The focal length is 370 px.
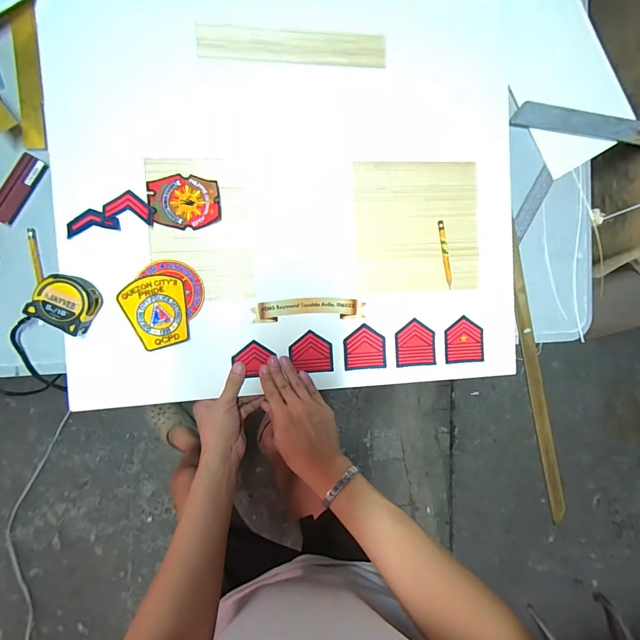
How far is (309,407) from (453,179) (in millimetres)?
405

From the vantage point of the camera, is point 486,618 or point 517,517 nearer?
point 486,618

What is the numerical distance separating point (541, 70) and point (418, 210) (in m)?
0.307

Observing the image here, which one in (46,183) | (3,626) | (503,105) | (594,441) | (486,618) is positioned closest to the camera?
(486,618)

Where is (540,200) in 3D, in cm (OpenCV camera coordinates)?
(35.9, -19.4, 60.1)

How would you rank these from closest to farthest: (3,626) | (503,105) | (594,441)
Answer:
(503,105) < (3,626) < (594,441)

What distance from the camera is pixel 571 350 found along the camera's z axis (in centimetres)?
138.5

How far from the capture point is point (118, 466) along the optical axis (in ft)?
3.823

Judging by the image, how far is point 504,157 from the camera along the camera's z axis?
1.914ft

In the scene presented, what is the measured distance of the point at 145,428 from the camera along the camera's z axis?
3.846 ft

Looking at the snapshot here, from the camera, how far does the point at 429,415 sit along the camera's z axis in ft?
4.367

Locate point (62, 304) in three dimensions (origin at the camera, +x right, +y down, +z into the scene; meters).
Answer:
(-0.318, -0.019, 0.454)

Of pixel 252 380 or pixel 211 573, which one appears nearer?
pixel 211 573

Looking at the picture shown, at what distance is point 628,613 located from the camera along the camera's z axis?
1482mm

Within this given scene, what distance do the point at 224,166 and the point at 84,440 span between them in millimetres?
1035

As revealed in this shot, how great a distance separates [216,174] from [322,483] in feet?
1.484

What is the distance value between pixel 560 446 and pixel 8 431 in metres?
1.937

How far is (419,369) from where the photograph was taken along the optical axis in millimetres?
568

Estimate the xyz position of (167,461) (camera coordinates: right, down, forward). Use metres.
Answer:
(-0.492, 0.456, 1.180)

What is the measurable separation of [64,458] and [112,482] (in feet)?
0.528

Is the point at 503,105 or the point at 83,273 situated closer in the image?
the point at 83,273

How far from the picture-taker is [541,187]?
601 millimetres

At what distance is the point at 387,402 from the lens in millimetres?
1323
